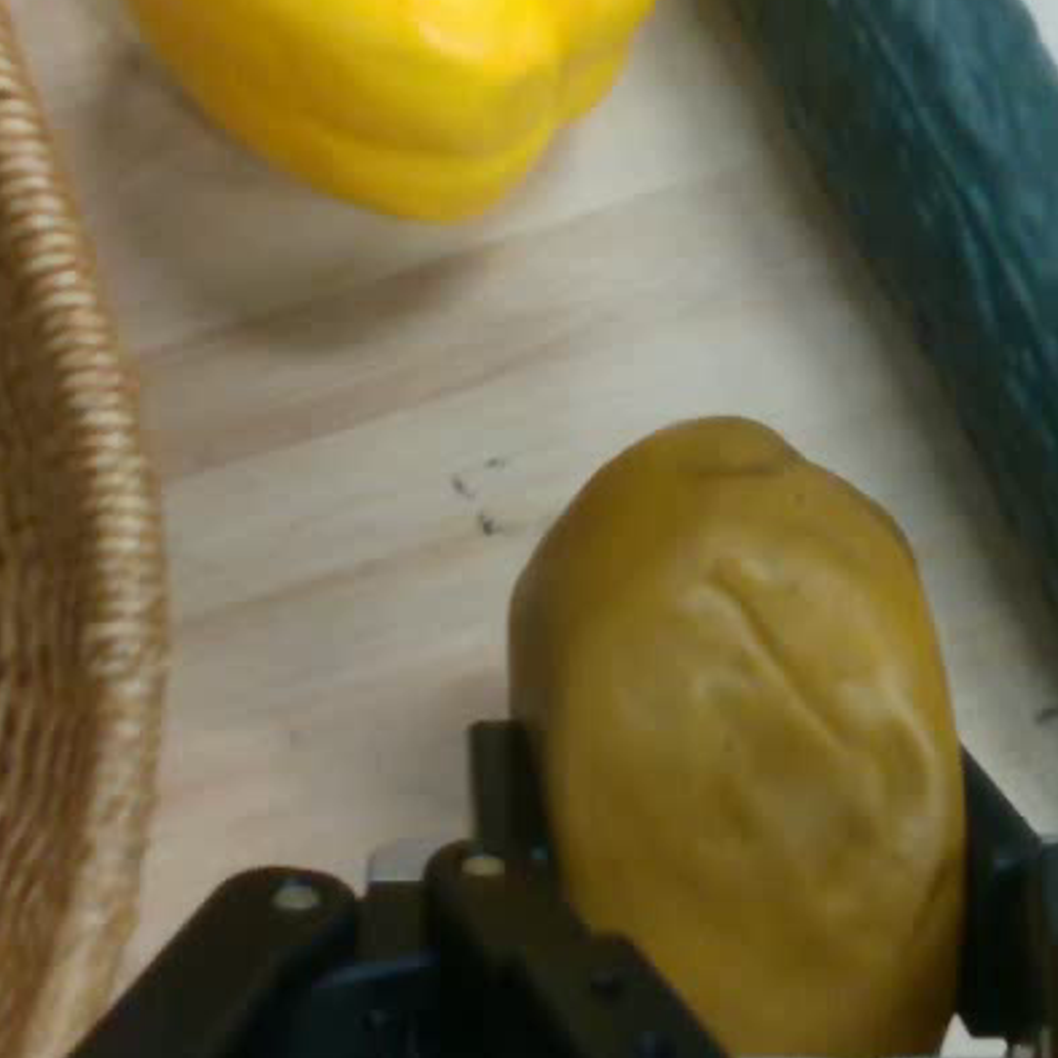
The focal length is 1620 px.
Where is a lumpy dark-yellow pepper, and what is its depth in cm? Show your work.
Location: (742, 739)
Endpoints: (547, 791), (952, 707)
Apparent span = √((952 - 547)² + (791 - 707)²) = 414 px
True span ≈ 4.0 cm
Depth = focal length · true span / apparent span = 1620 · 4.0 / 414 = 15.7 cm
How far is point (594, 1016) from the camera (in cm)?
10.7
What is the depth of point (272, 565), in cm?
28.4
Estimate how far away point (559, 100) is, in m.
0.256
